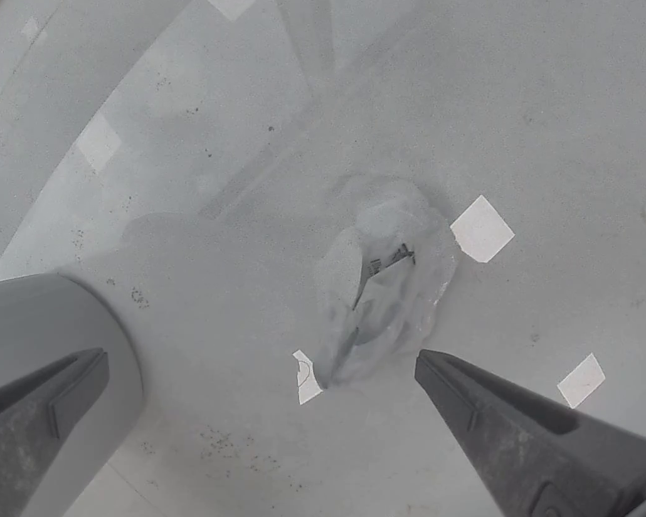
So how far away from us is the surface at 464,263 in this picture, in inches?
Roughly 8.3 in.
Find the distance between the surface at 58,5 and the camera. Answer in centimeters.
The surface at 58,5 sits about 18.1 cm away.
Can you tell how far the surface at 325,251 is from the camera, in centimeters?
Maybe 21.5 cm.
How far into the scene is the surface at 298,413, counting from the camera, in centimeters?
It's about 24.2 cm away.
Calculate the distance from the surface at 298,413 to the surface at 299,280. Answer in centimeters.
10.6 cm
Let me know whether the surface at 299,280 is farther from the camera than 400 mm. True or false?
false
